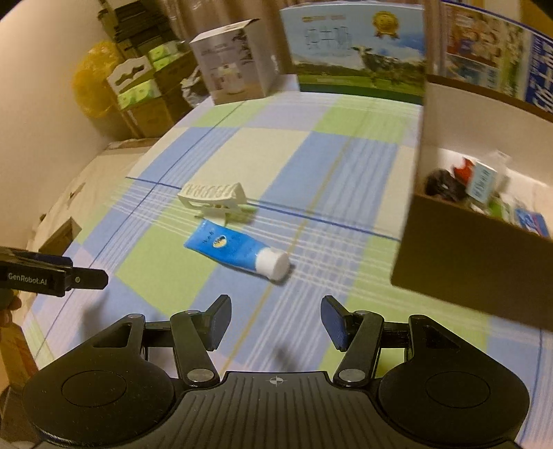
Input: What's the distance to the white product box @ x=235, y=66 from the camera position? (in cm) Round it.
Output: 47 cm
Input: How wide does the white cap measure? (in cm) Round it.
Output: 3 cm
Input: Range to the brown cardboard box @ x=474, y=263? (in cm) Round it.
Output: 14 cm
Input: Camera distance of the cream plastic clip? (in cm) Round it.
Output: 29 cm
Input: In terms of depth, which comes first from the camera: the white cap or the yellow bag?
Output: the white cap
